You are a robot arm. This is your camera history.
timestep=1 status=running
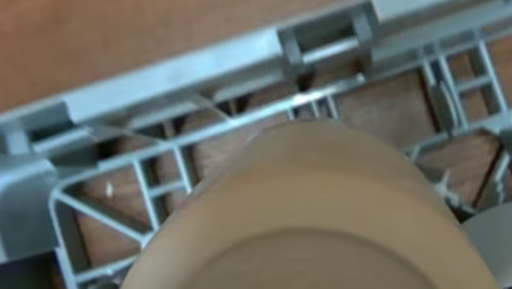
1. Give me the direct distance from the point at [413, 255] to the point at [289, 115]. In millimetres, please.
The Euclidean distance from the point at [413, 255] to the point at [289, 115] measures 178 mm.
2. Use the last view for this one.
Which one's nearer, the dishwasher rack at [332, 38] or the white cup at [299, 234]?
Between the dishwasher rack at [332, 38] and the white cup at [299, 234], the one closer to the camera is the white cup.
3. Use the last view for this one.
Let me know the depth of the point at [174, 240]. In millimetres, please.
The depth of the point at [174, 240] is 76 mm.
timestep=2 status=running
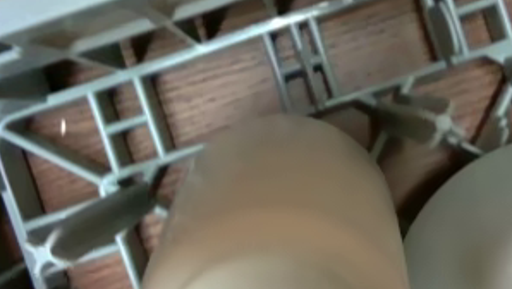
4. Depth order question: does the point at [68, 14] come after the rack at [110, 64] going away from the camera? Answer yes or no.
No.
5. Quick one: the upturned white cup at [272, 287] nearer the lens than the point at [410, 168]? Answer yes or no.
Yes.
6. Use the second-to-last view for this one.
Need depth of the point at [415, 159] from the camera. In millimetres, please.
In camera coordinates, the point at [415, 159] has a depth of 244 mm.
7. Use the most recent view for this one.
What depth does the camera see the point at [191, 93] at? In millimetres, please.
The point at [191, 93] lies at roughly 232 mm from the camera.
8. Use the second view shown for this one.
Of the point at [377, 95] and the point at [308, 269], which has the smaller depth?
Depth-wise, of the point at [377, 95] and the point at [308, 269], the nearer is the point at [308, 269].
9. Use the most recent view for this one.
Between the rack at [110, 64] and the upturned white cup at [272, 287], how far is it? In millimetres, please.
Straight-line distance, the upturned white cup at [272, 287] to the rack at [110, 64]: 127 mm.
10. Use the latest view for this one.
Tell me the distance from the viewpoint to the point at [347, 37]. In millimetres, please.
The distance from the camera to the point at [347, 37] is 224 mm.
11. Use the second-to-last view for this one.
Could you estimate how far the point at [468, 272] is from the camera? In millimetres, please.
Seen from the camera, the point at [468, 272] lies at a depth of 72 mm.
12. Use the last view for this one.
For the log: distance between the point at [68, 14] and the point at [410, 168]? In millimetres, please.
The real-world distance between the point at [68, 14] and the point at [410, 168] is approximately 141 mm.
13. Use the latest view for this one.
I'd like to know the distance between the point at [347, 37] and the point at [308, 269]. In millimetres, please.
Between the point at [347, 37] and the point at [308, 269], the distance is 138 mm.
